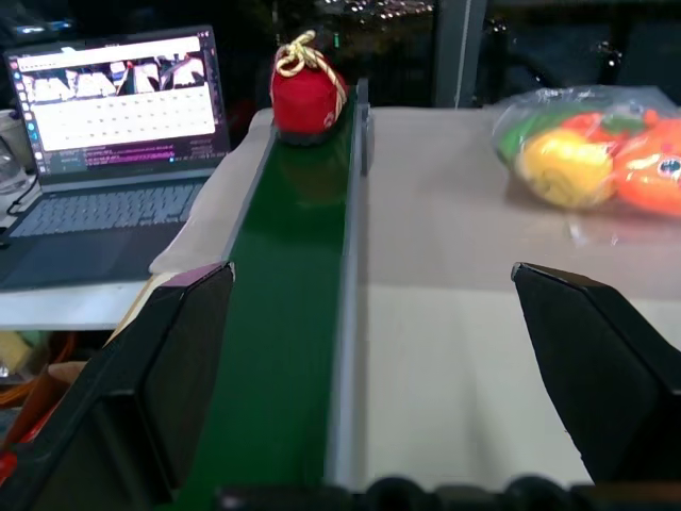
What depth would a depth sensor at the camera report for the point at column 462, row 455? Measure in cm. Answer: 20.9 centimetres
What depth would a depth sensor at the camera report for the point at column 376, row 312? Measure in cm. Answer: 28.7 centimetres
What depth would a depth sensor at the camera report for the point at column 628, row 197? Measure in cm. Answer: 32.0 centimetres
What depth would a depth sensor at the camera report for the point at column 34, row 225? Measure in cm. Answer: 54.9 centimetres
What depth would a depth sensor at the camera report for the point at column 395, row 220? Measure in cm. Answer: 37.3 centimetres
